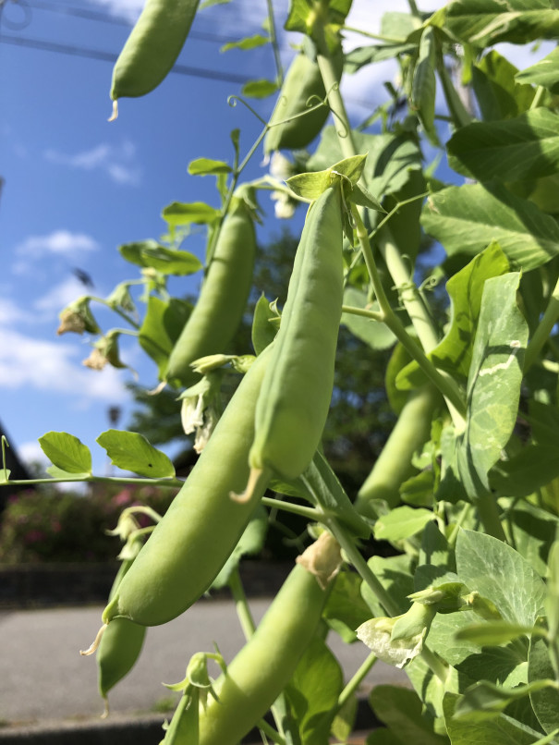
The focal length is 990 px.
Along its longest axis, the curved pea pod located at (303, 348) measures 6.9 centimetres.
From one end to the other, the green leaf located at (492, 382) is roughly 6.8 centimetres.
Of the curved pea pod located at (303, 348) and the green leaf located at (492, 382), the one with the larger depth is the green leaf.
